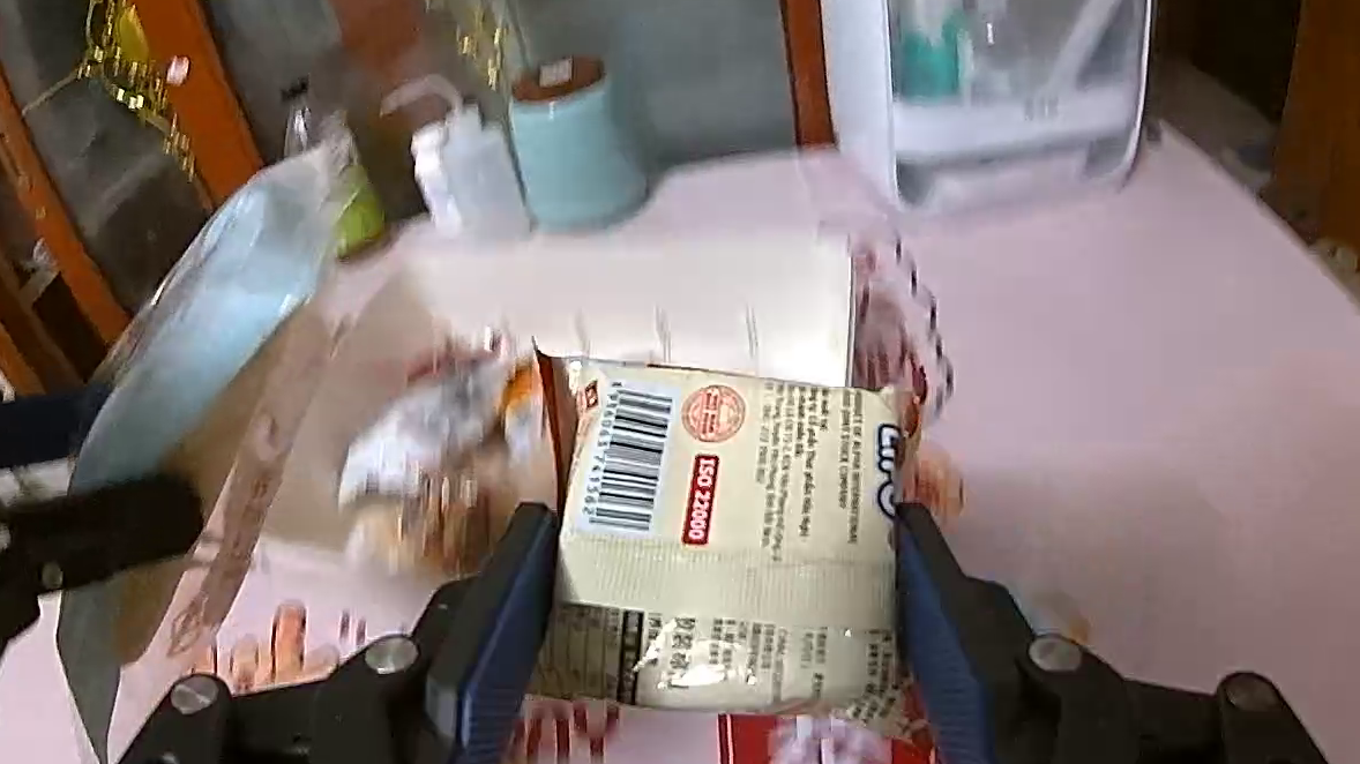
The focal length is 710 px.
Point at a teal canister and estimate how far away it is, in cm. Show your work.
Location: (569, 150)
Endpoints: (516, 165), (623, 129)
Size in pixels = sqrt((623 - 516)**2 + (165 - 129)**2) = 113 px
True size ~ 9.8 cm
Depth = focal length * true size / size in pixels = 710 * 9.8 / 113 = 61.6 cm
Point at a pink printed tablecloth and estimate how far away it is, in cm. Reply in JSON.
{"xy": [1181, 462], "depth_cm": 33.6}
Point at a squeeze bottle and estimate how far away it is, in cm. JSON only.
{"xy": [454, 173], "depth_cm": 57.4}
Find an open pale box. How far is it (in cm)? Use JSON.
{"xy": [754, 300], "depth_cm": 43.4}
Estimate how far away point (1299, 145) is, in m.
1.511
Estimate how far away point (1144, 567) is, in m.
0.295
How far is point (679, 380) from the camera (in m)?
0.126
